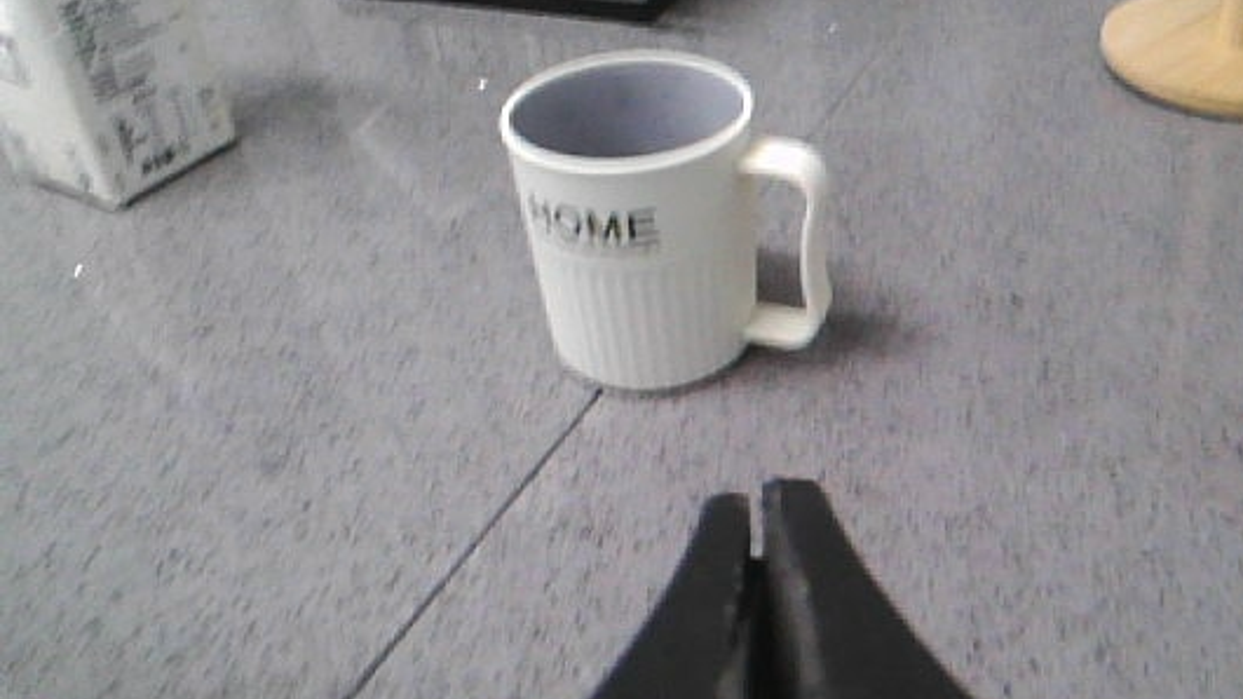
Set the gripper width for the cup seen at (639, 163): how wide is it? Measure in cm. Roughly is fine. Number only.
10
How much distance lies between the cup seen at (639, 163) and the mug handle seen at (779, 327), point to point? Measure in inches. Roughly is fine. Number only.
4
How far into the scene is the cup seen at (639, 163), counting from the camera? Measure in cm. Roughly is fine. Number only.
35
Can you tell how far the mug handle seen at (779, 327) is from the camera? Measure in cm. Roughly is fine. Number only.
41
